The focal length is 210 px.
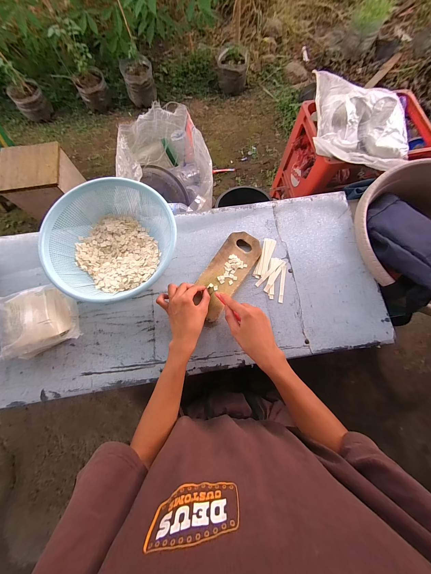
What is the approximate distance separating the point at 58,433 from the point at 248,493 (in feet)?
4.499

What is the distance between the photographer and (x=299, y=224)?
1.826 ft

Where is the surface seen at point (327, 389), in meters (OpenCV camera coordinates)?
(0.613, 0.561, 1.144)

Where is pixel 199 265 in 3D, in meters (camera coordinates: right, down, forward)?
(-0.040, -0.054, 0.532)

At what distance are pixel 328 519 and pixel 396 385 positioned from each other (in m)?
1.452

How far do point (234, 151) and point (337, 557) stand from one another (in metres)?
2.034

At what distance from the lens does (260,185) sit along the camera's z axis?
1.655 metres

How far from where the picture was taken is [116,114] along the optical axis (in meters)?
1.865

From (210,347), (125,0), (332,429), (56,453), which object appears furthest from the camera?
(125,0)

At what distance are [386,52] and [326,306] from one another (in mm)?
2192

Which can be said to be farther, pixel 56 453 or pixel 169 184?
pixel 56 453

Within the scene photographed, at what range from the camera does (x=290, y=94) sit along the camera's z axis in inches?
66.08

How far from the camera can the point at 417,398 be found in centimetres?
118.9

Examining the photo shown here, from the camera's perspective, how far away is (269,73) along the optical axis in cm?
178.8

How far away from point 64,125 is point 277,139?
187.3cm

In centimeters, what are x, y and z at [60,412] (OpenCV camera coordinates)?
(-84.2, 68.2, 114.0)

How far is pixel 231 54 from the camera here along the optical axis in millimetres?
1627

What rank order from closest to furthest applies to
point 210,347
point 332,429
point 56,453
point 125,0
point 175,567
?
point 175,567 → point 332,429 → point 210,347 → point 56,453 → point 125,0

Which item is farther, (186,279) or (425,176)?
(425,176)

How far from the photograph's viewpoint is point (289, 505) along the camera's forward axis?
206mm

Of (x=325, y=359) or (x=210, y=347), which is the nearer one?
(x=210, y=347)

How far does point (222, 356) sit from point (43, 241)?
461 millimetres

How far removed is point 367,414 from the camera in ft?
3.700
